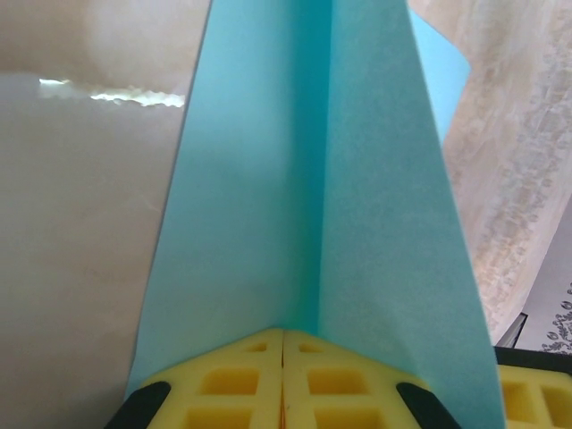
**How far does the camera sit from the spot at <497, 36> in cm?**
From the lens, the spot at <497, 36> is about 12.6 cm away.

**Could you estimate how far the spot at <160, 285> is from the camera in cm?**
The distance from the camera to the spot at <160, 285> is 6.3 cm.

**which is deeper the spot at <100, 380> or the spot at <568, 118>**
Between the spot at <568, 118> and the spot at <100, 380>, the one that lies farther from the camera is the spot at <568, 118>.

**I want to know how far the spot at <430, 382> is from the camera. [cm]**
The camera is separated from the spot at <430, 382> by 6.6 cm.

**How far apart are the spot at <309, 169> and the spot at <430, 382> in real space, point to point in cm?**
The segment joining the spot at <309, 169> and the spot at <430, 382> has a length of 4.9 cm.

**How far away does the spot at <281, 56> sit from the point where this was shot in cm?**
The range from the camera to the spot at <281, 56> is 6.5 cm.

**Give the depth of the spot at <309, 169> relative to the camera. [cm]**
The distance between the lens and the spot at <309, 169> is 7.9 cm.

